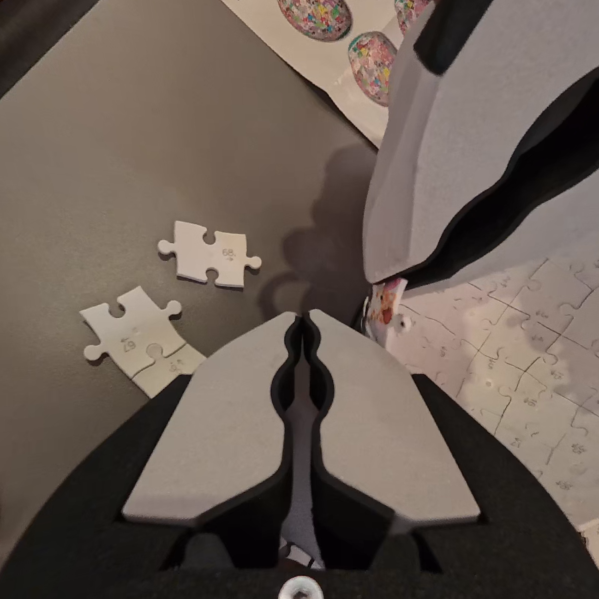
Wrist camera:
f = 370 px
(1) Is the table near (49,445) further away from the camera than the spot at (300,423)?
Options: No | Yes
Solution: No
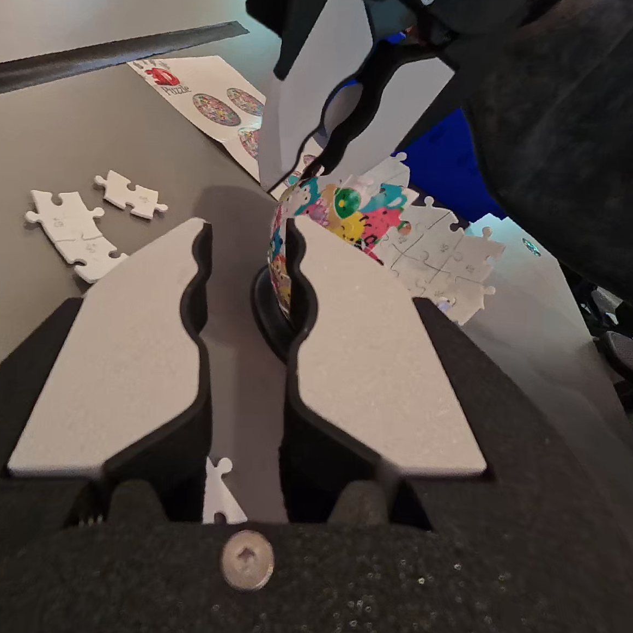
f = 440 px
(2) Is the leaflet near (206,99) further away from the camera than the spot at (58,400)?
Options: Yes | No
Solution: Yes
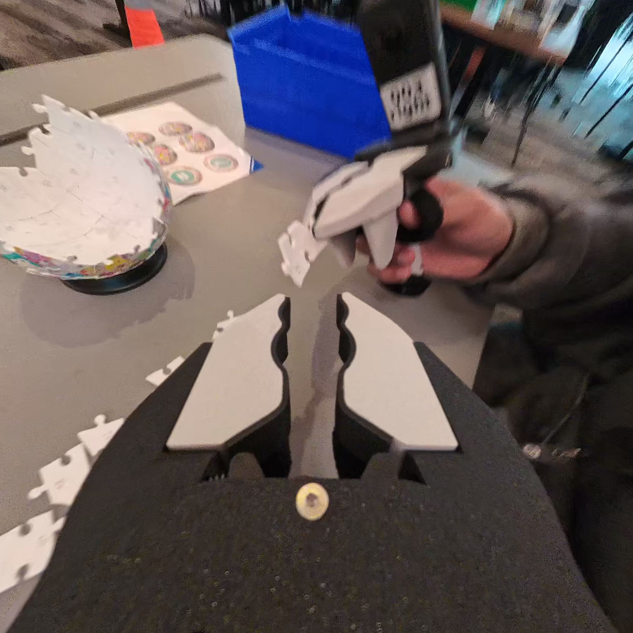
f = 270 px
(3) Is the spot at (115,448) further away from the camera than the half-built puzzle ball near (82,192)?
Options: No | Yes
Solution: No
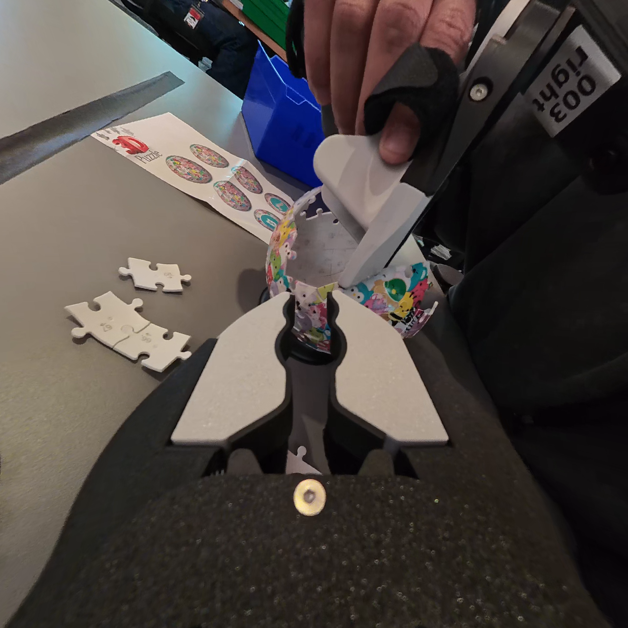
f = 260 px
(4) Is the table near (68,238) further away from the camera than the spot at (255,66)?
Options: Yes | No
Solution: No
